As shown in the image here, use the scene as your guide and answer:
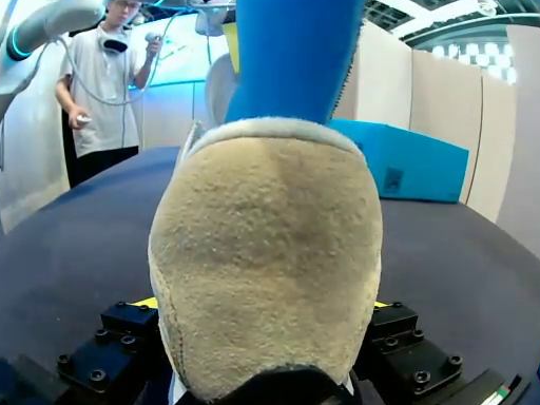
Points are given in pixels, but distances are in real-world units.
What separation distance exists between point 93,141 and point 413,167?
3.901 feet

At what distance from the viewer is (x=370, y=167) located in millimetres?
407

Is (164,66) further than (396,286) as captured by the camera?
Yes

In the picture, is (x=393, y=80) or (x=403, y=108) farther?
(x=403, y=108)

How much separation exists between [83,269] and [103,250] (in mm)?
36

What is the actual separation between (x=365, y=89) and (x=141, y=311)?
1.867m

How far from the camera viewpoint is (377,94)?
152.6 cm

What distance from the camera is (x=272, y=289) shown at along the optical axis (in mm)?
52

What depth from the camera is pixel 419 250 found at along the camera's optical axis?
0.228m

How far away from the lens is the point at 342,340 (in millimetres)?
56

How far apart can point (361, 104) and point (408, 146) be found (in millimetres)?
1393

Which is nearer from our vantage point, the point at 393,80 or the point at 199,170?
the point at 199,170

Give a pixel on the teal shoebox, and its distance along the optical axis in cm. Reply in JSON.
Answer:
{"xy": [415, 168], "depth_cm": 38.0}

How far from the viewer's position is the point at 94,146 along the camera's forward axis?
0.771m

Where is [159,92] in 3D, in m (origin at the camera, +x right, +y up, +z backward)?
(-0.927, 0.955, -1.564)

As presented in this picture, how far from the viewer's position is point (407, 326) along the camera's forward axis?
6.5 cm

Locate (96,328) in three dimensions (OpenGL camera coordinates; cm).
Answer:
(-11.9, -8.6, -9.9)

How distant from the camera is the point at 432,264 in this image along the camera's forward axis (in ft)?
0.653
